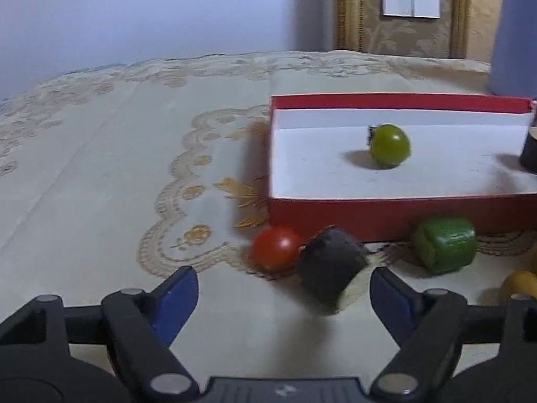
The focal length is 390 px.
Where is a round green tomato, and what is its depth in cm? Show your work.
Position in the image: (391, 145)
Endpoints: (385, 123), (393, 167)
Span in pixels = √((393 − 385)² + (167 − 123)²) = 45 px
Real span ≈ 3.6 cm
Distance from the camera = focal length × real span / span in pixels = 390 × 3.6 / 45 = 31.2 cm
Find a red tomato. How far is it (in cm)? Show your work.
Position in the image: (277, 248)
Endpoints: (267, 274), (283, 226)
Span in pixels = √((283 − 267)² + (274 − 226)²) = 51 px
Real span ≈ 2.8 cm
Distance from the camera = focal length × real span / span in pixels = 390 × 2.8 / 51 = 21.4 cm
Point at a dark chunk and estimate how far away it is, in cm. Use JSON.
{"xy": [333, 268], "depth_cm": 18.2}
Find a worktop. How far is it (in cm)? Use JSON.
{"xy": [87, 173], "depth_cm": 32.6}
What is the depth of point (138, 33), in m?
0.903
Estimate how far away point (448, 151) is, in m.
0.340
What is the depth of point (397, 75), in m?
0.563
